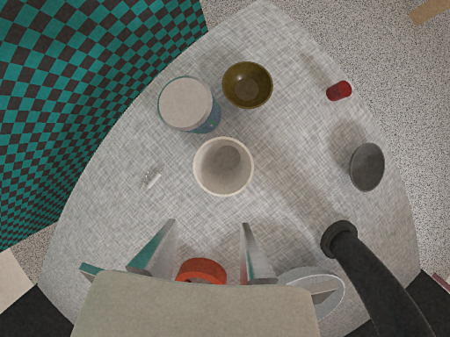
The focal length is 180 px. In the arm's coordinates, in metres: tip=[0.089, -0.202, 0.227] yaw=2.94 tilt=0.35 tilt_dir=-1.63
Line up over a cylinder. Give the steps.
Cylinder: pixel (338, 90)
Going straight down, the gripper lands at: (225, 176)
Gap right in the picture ≈ 0.183 m
Gap up in the picture ≈ 0.152 m
Picture right, in the arm's axes = (cos(yaw), sin(yaw)) = (cos(2.94), sin(2.94)) = (-0.980, 0.200)
Picture up, in the arm's axes = (-sin(yaw), cos(yaw)) = (-0.200, -0.980)
Move = gap right × picture right + gap up × picture up = 0.183 × (-0.980, 0.200) + 0.152 × (-0.200, -0.980) = (-0.210, -0.112) m
New position = tip + move = (0.089, -0.202) + (-0.210, -0.112) = (-0.121, -0.314) m
Length of the move = √((-0.210)² + (-0.112)²) = 0.238 m
Lined up before the move (within 0.02 m)? 0.238 ≥ 0.02, so no
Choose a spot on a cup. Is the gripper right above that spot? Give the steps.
Cup: pixel (223, 167)
Going straight down, the gripper lands at: (225, 176)
Gap right in the picture ≈ -0.005 m
Gap up in the picture ≈ 0.009 m
Picture right, in the arm's axes = (cos(yaw), sin(yaw)) = (cos(2.94), sin(2.94)) = (-0.980, 0.200)
Picture up, in the arm's axes = (-sin(yaw), cos(yaw)) = (-0.200, -0.980)
Move = gap right × picture right + gap up × picture up = -0.005 × (-0.980, 0.200) + 0.009 × (-0.200, -0.980) = (0.003, -0.010) m
New position = tip + move = (0.089, -0.202) + (0.003, -0.010) = (0.092, -0.212) m
Length of the move = √(0.003² + (-0.010)²) = 0.010 m
Lined up (within 0.02 m)? 0.010 < 0.02, so yes
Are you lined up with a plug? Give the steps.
Plug: pixel (155, 178)
Going straight down, the gripper lands at: (225, 176)
Gap right in the picture ≈ -0.132 m
Gap up in the picture ≈ -0.017 m
Picture right, in the arm's axes = (cos(yaw), sin(yaw)) = (cos(2.94), sin(2.94)) = (-0.980, 0.200)
Picture up, in the arm's axes = (-sin(yaw), cos(yaw)) = (-0.200, -0.980)
Move = gap right × picture right + gap up × picture up = -0.132 × (-0.980, 0.200) + (-0.017) × (-0.200, -0.980) = (0.133, -0.010) m
New position = tip + move = (0.089, -0.202) + (0.133, -0.010) = (0.222, -0.212) m
Length of the move = √(0.133² + (-0.010)²) = 0.133 m
Lined up (within 0.02 m)? 0.133 ≥ 0.02, so no
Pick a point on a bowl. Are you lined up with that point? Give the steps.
Bowl: pixel (247, 85)
Going straight down, the gripper lands at: (225, 176)
Gap right in the picture ≈ 0.031 m
Gap up in the picture ≈ 0.153 m
Picture right, in the arm's axes = (cos(yaw), sin(yaw)) = (cos(2.94), sin(2.94)) = (-0.980, 0.200)
Picture up, in the arm's axes = (-sin(yaw), cos(yaw)) = (-0.200, -0.980)
Move = gap right × picture right + gap up × picture up = 0.031 × (-0.980, 0.200) + 0.153 × (-0.200, -0.980) = (-0.061, -0.144) m
New position = tip + move = (0.089, -0.202) + (-0.061, -0.144) = (0.028, -0.346) m
Length of the move = √((-0.061)² + (-0.144)²) = 0.156 m
Lined up (within 0.02 m)? 0.156 ≥ 0.02, so no
